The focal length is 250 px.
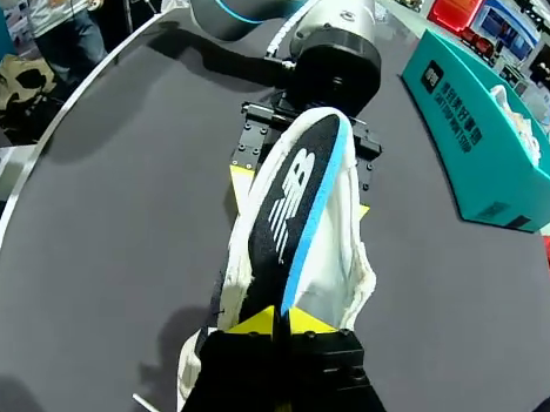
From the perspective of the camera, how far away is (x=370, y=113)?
1.160 feet

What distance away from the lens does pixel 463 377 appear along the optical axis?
17.2 cm

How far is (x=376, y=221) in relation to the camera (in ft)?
0.84

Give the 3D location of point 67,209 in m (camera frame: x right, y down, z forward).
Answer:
(-0.236, 0.001, 0.211)

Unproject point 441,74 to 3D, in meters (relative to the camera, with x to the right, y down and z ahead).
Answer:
(0.288, -0.236, 0.320)

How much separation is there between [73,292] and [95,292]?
0.097ft

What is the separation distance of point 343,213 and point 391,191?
0.557ft

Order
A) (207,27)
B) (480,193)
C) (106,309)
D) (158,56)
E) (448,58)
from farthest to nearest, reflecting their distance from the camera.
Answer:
(158,56)
(448,58)
(207,27)
(480,193)
(106,309)

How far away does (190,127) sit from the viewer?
0.29 metres

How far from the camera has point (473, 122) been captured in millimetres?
258

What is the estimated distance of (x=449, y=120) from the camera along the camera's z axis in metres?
0.31

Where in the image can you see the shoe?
(353,271)

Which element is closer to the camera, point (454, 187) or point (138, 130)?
point (138, 130)

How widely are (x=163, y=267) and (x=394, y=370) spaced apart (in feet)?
0.78

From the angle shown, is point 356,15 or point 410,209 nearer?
point 356,15

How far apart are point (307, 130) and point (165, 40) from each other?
1.610ft

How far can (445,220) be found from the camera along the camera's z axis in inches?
10.78

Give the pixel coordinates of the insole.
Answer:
(294,211)

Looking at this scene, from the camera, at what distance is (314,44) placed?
0.15 meters
